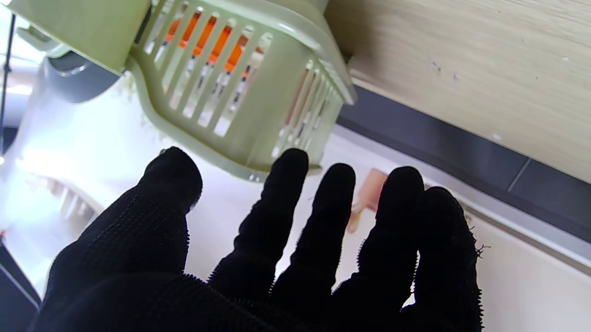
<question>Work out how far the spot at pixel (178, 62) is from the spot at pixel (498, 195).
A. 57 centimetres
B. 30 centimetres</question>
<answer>A</answer>
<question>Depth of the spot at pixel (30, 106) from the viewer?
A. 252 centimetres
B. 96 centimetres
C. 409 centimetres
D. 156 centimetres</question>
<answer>B</answer>
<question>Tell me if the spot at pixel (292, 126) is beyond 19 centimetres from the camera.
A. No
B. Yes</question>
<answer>B</answer>
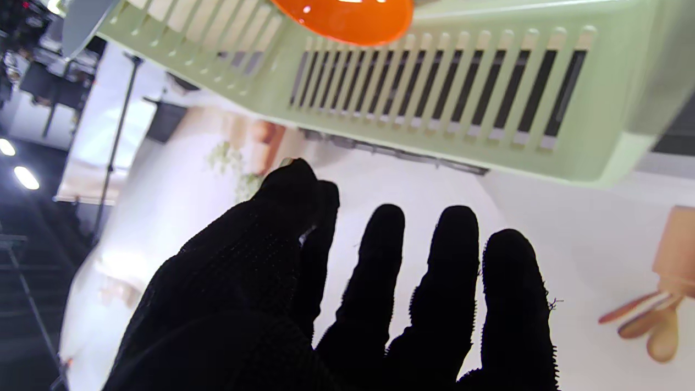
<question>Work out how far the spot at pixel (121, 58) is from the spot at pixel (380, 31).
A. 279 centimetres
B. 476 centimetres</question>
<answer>A</answer>
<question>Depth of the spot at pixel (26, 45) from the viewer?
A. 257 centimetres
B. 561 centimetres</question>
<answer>A</answer>
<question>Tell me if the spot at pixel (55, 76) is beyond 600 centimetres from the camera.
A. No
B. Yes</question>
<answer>A</answer>
